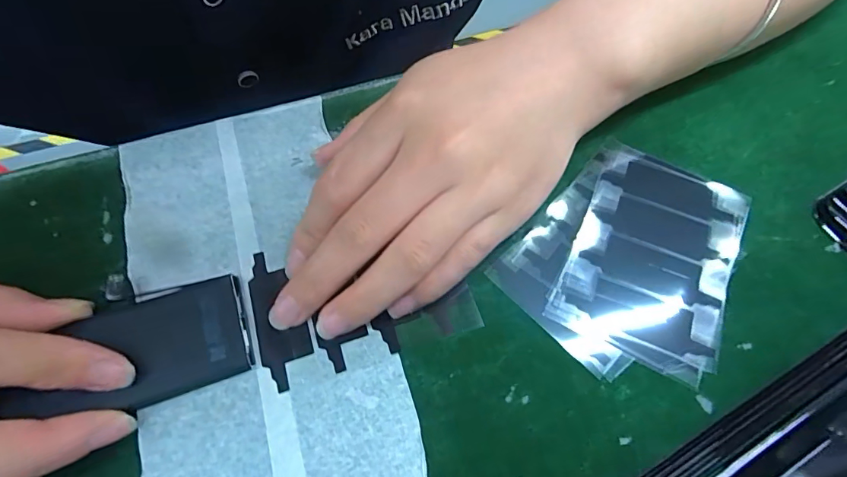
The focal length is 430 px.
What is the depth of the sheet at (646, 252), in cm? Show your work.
Edge pixels: (545, 210), (729, 282)
Physical size ≈ 8.3 cm
Size in the image = √((729 - 545)² + (282 - 210)²) = 198 px
Distance from the camera = focal length · physical size / size in the image = 430 · 8.3 / 198 = 18.0 cm
